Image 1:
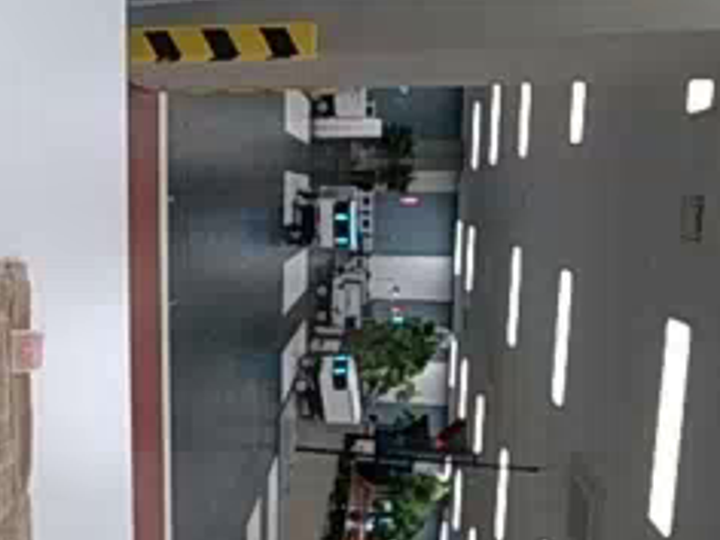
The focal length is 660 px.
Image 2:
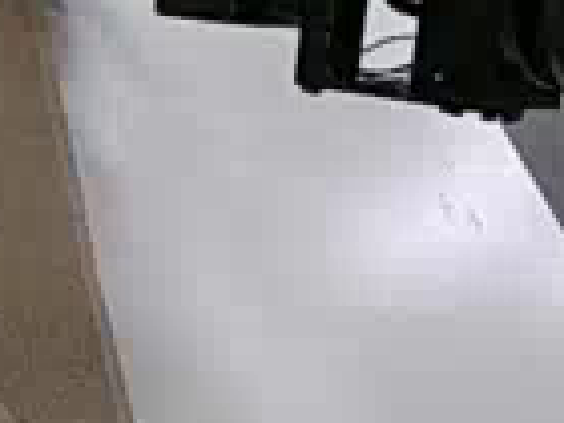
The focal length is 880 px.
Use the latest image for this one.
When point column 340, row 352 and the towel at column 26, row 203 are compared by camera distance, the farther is point column 340, row 352.
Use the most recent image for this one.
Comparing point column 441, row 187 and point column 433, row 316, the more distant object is point column 441, row 187.
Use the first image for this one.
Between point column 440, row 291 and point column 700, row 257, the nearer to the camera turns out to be point column 700, row 257.
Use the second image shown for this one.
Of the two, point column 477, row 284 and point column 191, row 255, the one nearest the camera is point column 191, row 255.
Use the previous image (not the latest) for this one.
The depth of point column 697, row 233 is 3.91 m.
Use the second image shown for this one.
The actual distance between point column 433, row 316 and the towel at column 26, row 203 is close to 0.27 m.
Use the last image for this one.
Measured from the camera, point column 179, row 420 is 0.35 m away.
